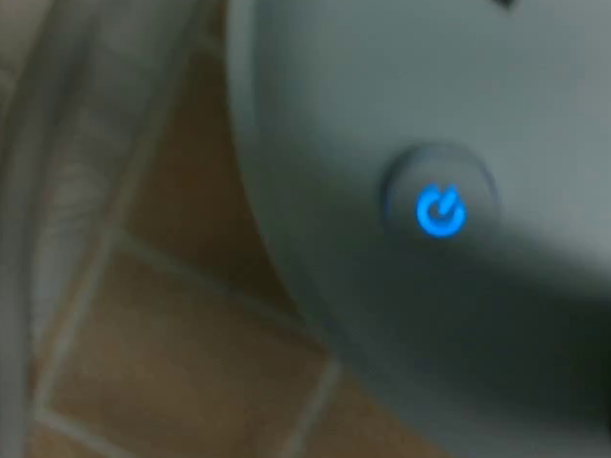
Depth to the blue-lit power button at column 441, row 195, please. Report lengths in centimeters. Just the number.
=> 12.2
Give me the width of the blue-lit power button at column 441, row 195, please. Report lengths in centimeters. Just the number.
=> 1.6
